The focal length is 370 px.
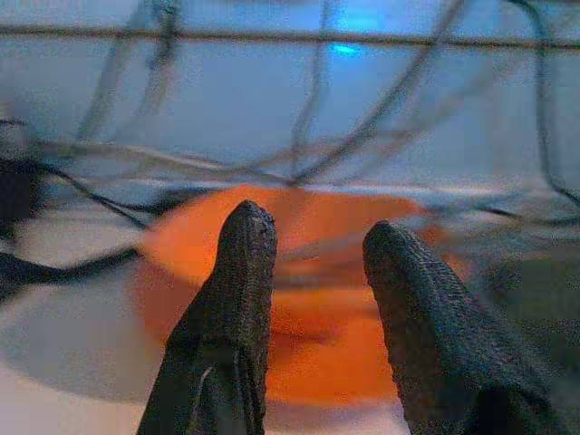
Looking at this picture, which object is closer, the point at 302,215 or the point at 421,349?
the point at 421,349

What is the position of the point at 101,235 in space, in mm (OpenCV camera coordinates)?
(-198, 15, 380)

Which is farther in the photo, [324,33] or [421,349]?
[324,33]

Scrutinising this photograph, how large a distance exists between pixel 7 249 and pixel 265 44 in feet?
1.000

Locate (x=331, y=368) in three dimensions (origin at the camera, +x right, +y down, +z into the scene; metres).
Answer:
(0.021, 0.082, 0.205)

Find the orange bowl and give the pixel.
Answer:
(317, 327)

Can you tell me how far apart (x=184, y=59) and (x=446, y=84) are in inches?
11.17

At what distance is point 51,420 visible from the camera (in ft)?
0.588

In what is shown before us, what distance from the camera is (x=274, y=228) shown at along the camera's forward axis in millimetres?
101

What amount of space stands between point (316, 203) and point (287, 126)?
0.126 m

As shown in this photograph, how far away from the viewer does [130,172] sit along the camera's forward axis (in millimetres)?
439

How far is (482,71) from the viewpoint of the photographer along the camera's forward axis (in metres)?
0.391

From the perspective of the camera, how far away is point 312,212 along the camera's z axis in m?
0.329

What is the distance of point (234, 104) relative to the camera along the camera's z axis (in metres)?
0.408

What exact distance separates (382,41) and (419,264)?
36.6 centimetres

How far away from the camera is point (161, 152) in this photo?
0.432 metres

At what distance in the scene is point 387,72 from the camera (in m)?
0.390
